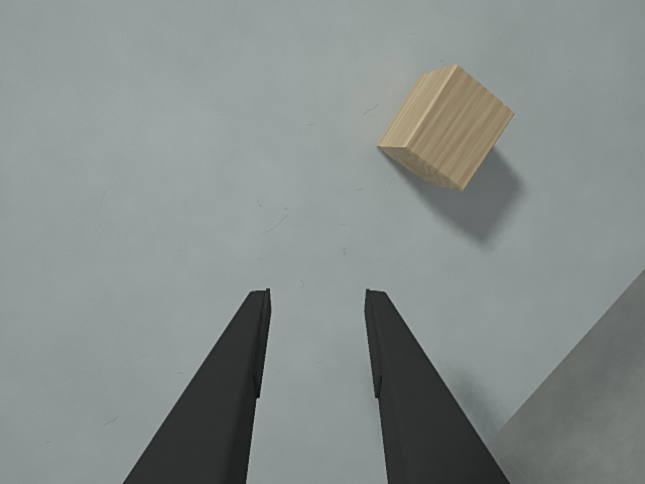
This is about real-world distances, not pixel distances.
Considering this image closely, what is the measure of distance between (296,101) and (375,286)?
0.10m

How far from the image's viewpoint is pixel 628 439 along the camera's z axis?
1.33m

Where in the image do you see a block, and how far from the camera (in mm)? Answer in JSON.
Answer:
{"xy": [445, 127], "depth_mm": 163}

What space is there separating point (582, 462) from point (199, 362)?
1.55 metres

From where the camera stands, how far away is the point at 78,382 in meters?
0.19

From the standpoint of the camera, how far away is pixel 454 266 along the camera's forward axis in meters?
0.22

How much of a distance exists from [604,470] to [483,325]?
1.54m

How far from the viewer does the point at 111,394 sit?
0.20 m

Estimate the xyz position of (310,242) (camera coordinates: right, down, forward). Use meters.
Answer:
(-0.005, 0.000, 0.198)

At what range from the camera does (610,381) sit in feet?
4.12

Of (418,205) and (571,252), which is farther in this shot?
(571,252)

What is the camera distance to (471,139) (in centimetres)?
16.6

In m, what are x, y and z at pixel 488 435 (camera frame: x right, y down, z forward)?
(0.098, 0.114, 0.247)

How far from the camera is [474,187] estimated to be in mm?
208

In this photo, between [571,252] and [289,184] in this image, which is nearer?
[289,184]

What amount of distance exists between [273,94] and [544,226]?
0.507ft

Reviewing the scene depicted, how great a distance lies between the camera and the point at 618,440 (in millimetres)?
1321
